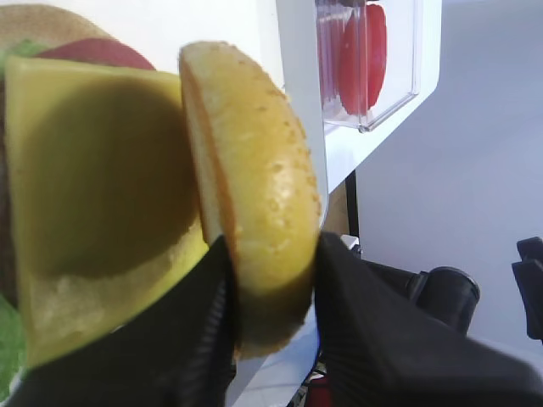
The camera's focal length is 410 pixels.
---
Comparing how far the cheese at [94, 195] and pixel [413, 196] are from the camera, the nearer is the cheese at [94, 195].
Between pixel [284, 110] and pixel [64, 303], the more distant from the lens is pixel [64, 303].
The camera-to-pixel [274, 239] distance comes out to 90mm.
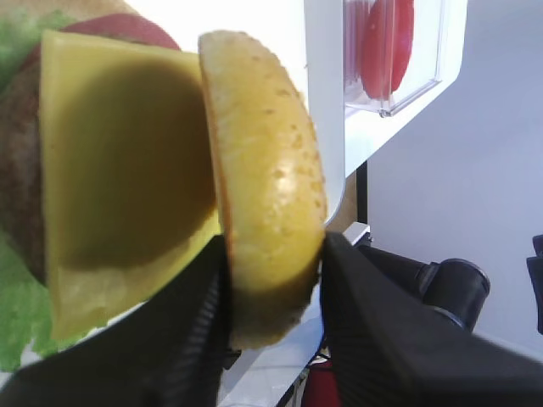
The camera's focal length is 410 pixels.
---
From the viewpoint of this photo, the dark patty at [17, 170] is 112mm away.
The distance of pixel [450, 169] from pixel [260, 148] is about 2274mm.
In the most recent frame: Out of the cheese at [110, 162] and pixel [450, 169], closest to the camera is the cheese at [110, 162].
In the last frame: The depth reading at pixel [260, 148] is 90mm.
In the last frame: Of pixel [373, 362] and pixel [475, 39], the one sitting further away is pixel [475, 39].
